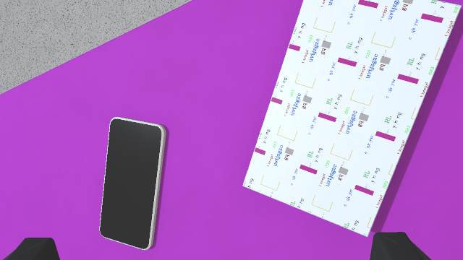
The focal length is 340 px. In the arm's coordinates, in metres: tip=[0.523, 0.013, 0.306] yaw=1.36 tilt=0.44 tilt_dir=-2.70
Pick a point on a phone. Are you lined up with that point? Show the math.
Phone: at (132, 181)
Where the gripper would land: (303, 148)
Error right in the image ≈ -0.209 m
Error up in the image ≈ -0.044 m
Image right, in the arm's axes = (cos(yaw), sin(yaw)) = (cos(1.36), sin(1.36)) = (0.209, 0.978)
Image up, in the arm's axes = (-sin(yaw), cos(yaw)) = (-0.978, 0.209)
Move = error right × image right + error up × image up = -0.209 × (0.209, 0.978) + (-0.044) × (-0.978, 0.209) = (-0.001, -0.214) m
New position = tip + move = (0.523, 0.013) + (-0.001, -0.214) = (0.522, -0.201) m
Distance to move = √((-0.001)² + (-0.214)²) = 0.214 m
Lined up (within 0.02 m)? 0.214 ≥ 0.02, so no
